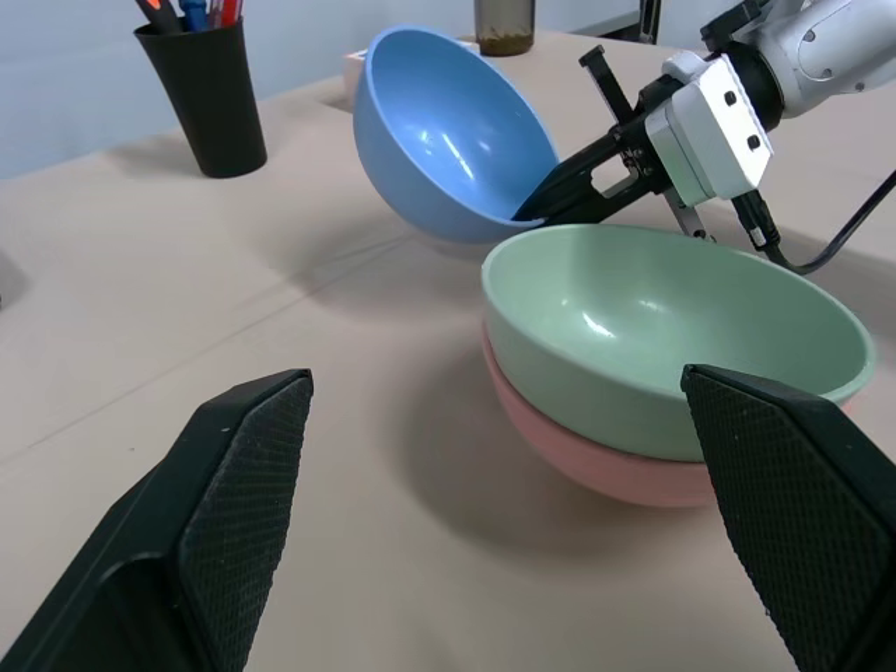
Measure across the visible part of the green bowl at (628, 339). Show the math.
Physical span ~ 11.9 cm
Opposite edges: (486, 317), (868, 377)
Span in the image = sqrt((868 - 486)**2 + (377 - 317)**2) = 387 px
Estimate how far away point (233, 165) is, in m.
0.514
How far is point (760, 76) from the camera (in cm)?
25.7
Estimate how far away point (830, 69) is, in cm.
25.0
